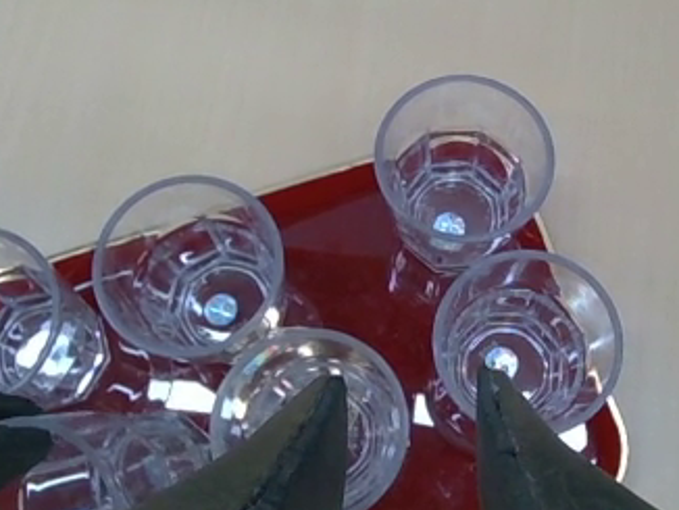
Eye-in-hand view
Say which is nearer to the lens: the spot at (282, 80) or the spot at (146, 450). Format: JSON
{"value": "spot at (146, 450)"}

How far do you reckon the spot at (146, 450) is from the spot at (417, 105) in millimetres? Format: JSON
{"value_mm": 169}

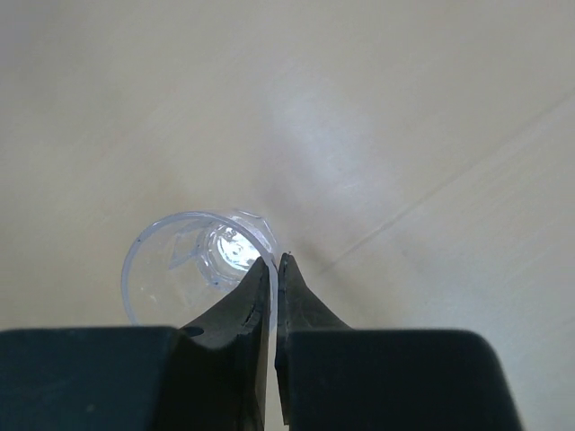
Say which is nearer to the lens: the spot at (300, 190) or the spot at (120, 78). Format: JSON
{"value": "spot at (300, 190)"}

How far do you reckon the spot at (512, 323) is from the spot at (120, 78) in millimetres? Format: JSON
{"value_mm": 367}

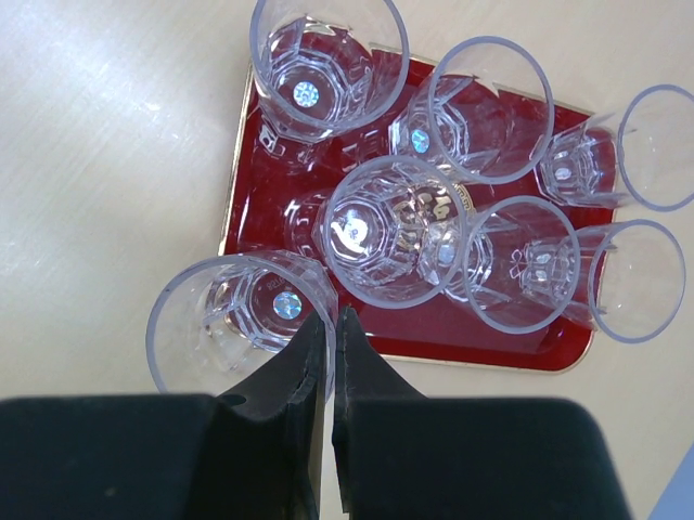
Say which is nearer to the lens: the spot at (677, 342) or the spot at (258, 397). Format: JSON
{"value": "spot at (258, 397)"}

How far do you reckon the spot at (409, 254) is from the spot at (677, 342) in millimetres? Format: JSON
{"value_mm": 248}

